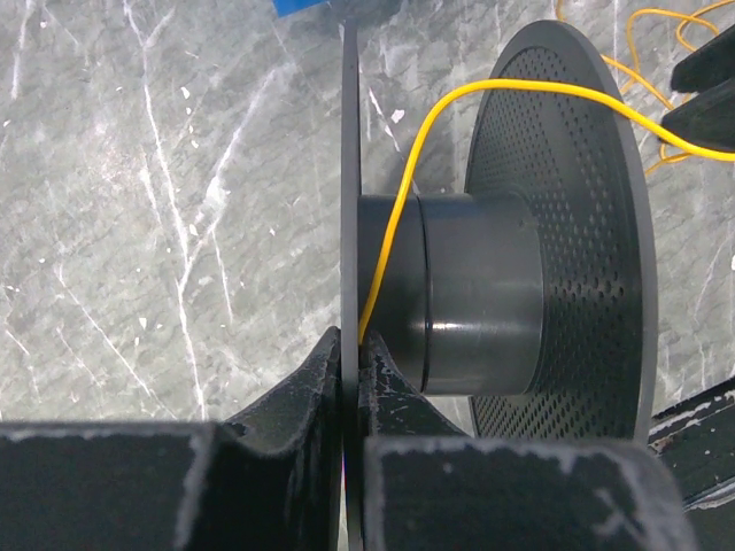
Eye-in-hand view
| d(the spot at pixel column 527, row 243, the spot at pixel column 203, row 165) (centimeters) | 21.4 |
| depth at the spot at pixel column 239, row 342 (centimeters) | 31.9 |
| nearest to cam (the spot at pixel column 567, row 142|the spot at pixel column 203, row 165) | spot at pixel column 567, row 142 |
| lens-to-spot at pixel column 285, row 186 distance (centimeters) | 30.9 |
